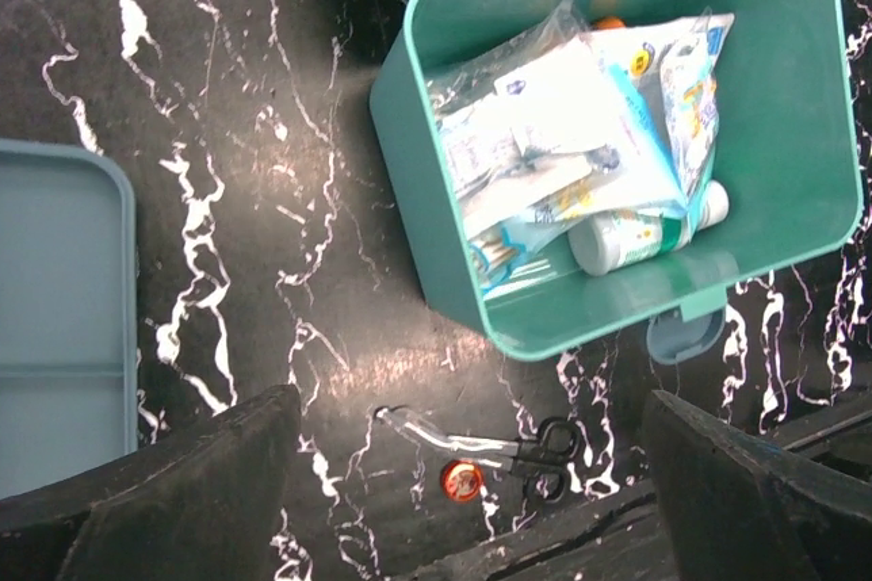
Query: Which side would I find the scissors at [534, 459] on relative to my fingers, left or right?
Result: Right.
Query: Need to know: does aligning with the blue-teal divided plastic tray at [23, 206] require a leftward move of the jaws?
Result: Yes.
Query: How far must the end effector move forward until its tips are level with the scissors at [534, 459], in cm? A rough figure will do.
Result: 11 cm.
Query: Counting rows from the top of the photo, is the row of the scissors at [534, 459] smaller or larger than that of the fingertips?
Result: Larger.
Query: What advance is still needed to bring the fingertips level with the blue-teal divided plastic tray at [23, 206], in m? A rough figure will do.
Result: 0.15 m.
